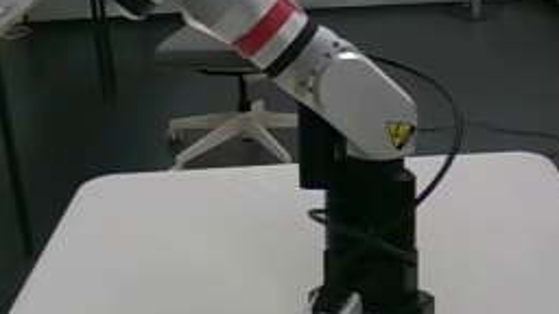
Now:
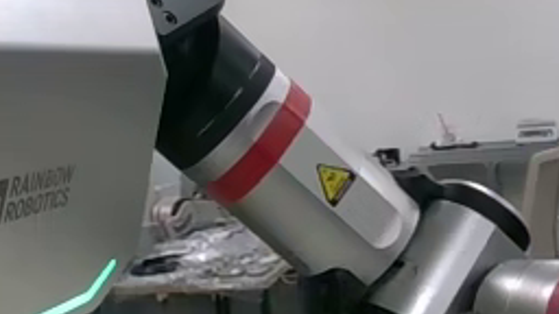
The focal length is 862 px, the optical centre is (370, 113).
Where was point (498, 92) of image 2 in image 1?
out of view
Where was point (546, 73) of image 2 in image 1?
out of view
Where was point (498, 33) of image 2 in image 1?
out of view
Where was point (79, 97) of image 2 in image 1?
out of view
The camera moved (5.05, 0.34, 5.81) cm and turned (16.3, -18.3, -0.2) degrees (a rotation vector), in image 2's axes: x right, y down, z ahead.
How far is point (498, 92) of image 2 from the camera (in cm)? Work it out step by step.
In image 1: out of view, so can't triangulate
Estimated depth ≈ 515.5 cm
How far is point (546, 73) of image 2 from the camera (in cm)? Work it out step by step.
In image 1: out of view, so can't triangulate
Estimated depth ≈ 509.2 cm
